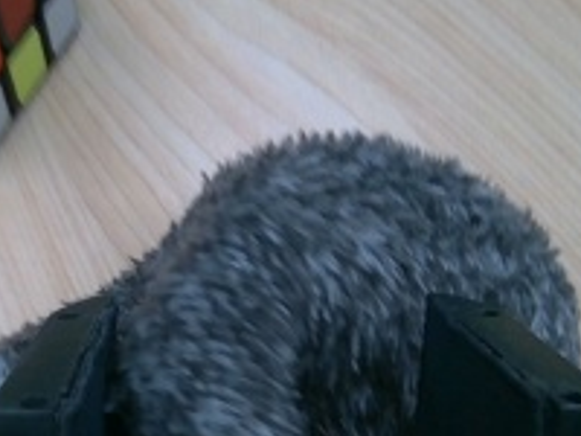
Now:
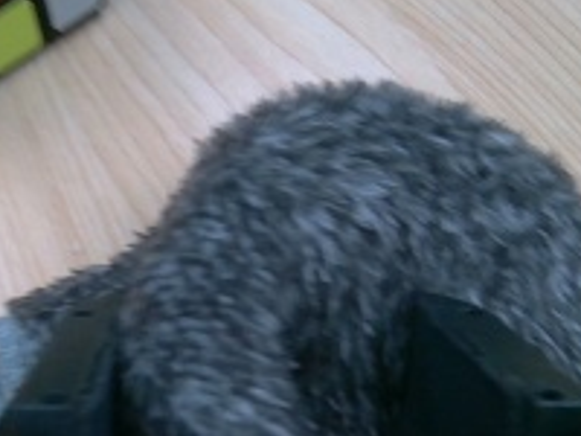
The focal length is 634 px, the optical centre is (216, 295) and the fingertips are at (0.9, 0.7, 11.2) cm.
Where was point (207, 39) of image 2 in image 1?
[191, 99]
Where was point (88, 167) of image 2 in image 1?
[82, 223]
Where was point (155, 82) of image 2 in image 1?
[143, 141]
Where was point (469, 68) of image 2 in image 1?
[438, 122]
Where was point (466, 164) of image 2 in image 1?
[460, 211]
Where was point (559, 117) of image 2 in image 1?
[522, 166]
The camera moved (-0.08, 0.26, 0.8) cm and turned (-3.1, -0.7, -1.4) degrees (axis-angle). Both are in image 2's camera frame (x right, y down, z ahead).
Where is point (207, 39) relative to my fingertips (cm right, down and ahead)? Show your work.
In image 1: (191, 99)
Lens distortion: small
Corrected for the turn = (191, 99) rotated by (3.1, 0.7, 1.4) degrees = (204, 60)
Disparity in y = 60 - 39 = 21 px
Pixels from centre = 60 - 295 = -235 px
Depth = (focal length · move down - pixels from centre · move ahead) / disparity = (634 · 0.26 - (-235) · 0.8) / 21 = (164.84 - (-188)) / 21 = 352.84 / 21 = 16.8 cm
Right of the camera = (x - centre x) · depth / focal length = (207 - 216) · 16.8 / 634 = -0.2 cm
Down from the camera = (y - centre y) · depth / focal length = (39 - 295) · 16.8 / 634 = -6.8 cm
From the fingertips = (right, down, depth) - fingertips = (-0.2, -6.8, 16.8) - (0.9, 0.7, 11.2) = (-1.1, -7.5, 5.6) cm
Would the fingertips close on that exact spot? no
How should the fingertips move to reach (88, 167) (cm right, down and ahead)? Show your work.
In image 1: (82, 223)
Lens distortion: small
Corrected for the turn = (82, 223) rotated by (3.1, 0.7, 1.4) degrees = (91, 185)
Disparity in y = 185 - 167 = 18 px
Pixels from centre = 185 - 295 = -110 px
Depth = (focal length · move down - pixels from centre · move ahead) / disparity = (634 · 0.26 - (-110) · 0.8) / 18 = (164.84 - (-88)) / 18 = 252.84 / 18 = 14.0 cm
Right of the camera = (x - centre x) · depth / focal length = (88 - 216) · 14.0 / 634 = -2.8 cm
Down from the camera = (y - centre y) · depth / focal length = (167 - 295) · 14.0 / 634 = -2.8 cm
From the fingertips = (right, down, depth) - fingertips = (-2.8, -2.8, 14.0) - (0.9, 0.7, 11.2) = (-3.7, -3.5, 2.8) cm
Would the fingertips close on that exact spot? no
